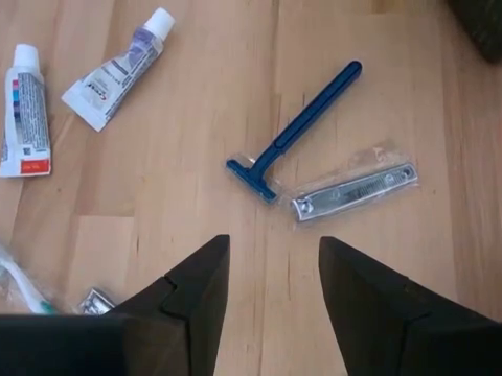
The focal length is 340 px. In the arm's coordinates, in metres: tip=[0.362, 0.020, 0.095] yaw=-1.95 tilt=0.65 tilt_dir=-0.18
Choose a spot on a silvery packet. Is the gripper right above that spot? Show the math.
Silvery packet: pixel (351, 193)
Going straight down, the gripper lands at: (291, 266)
Error right in the picture ≈ 0.038 m
Error up in the picture ≈ 0.043 m
Picture right, in the arm's axes = (cos(yaw), sin(yaw)) = (cos(-1.95), sin(-1.95)) = (-0.370, -0.929)
Picture up, in the arm's axes = (-sin(yaw), cos(yaw)) = (0.929, -0.370)
Move = error right * picture right + error up * picture up = 0.038 * (-0.370, -0.929) + 0.043 * (0.929, -0.370) = (0.026, -0.051) m
Target = tip + move = (0.362, 0.020) + (0.026, -0.051) = (0.388, -0.031) m
Length of the move = sqrt(0.026^2 + (-0.051)^2) = 0.057 m
Lined up (within 0.02 m)? 0.057 >= 0.02, so no
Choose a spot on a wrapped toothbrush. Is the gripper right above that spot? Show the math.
Wrapped toothbrush: pixel (6, 269)
Going straight down, the gripper lands at: (291, 266)
Error right in the picture ≈ -0.190 m
Error up in the picture ≈ -0.001 m
Picture right, in the arm's axes = (cos(yaw), sin(yaw)) = (cos(-1.95), sin(-1.95)) = (-0.370, -0.929)
Picture up, in the arm's axes = (-sin(yaw), cos(yaw)) = (0.929, -0.370)
Move = error right * picture right + error up * picture up = -0.190 * (-0.370, -0.929) + (-0.001) * (0.929, -0.370) = (0.069, 0.177) m
Target = tip + move = (0.362, 0.020) + (0.069, 0.177) = (0.431, 0.197) m
Length of the move = sqrt(0.069^2 + 0.177^2) = 0.190 m
Lined up (within 0.02 m)? 0.190 >= 0.02, so no
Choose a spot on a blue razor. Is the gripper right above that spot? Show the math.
Blue razor: pixel (299, 131)
Going straight down, the gripper lands at: (291, 266)
Error right in the picture ≈ 0.009 m
Error up in the picture ≈ 0.083 m
Picture right, in the arm's axes = (cos(yaw), sin(yaw)) = (cos(-1.95), sin(-1.95)) = (-0.370, -0.929)
Picture up, in the arm's axes = (-sin(yaw), cos(yaw)) = (0.929, -0.370)
Move = error right * picture right + error up * picture up = 0.009 * (-0.370, -0.929) + 0.083 * (0.929, -0.370) = (0.074, -0.039) m
Target = tip + move = (0.362, 0.020) + (0.074, -0.039) = (0.436, -0.019) m
Length of the move = sqrt(0.074^2 + (-0.039)^2) = 0.084 m
Lined up (within 0.02 m)? 0.084 >= 0.02, so no
